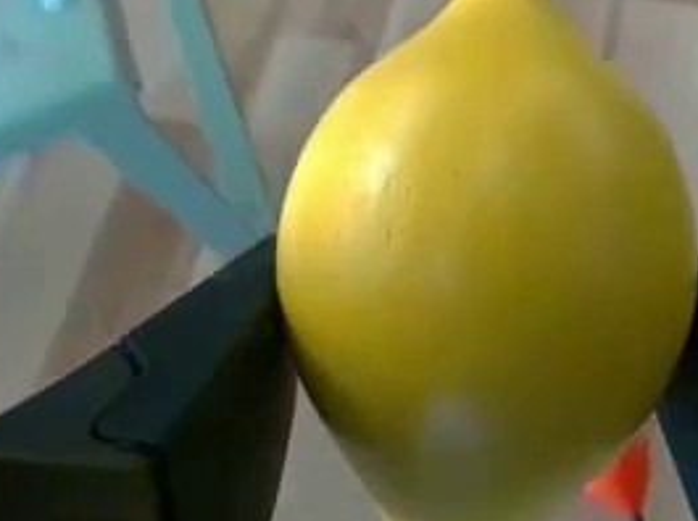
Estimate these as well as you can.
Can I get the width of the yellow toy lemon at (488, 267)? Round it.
4 centimetres
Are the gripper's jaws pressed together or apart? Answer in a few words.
Apart, with something between them
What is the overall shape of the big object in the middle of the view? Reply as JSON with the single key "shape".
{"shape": "oval with tapered ends"}
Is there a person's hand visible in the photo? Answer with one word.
No
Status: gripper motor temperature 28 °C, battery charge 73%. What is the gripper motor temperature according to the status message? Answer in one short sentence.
The gripper motor temperature is 28 °C.
